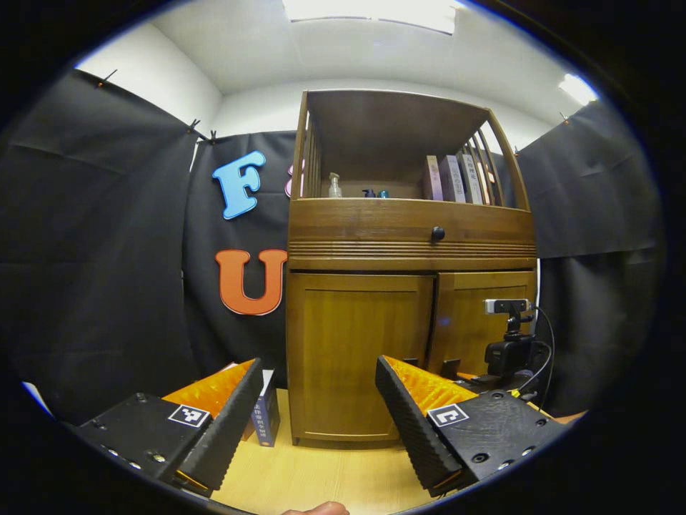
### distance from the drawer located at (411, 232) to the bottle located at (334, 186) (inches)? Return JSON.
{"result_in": 16.6}

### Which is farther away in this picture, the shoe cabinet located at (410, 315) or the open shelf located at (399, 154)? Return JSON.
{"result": "open shelf"}

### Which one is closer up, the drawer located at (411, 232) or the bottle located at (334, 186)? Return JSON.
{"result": "drawer"}

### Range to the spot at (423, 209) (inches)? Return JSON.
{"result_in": 15.9}

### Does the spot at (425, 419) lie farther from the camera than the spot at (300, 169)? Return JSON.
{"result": false}

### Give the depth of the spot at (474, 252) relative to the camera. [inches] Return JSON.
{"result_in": 15.6}

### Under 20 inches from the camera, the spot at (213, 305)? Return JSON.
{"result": false}

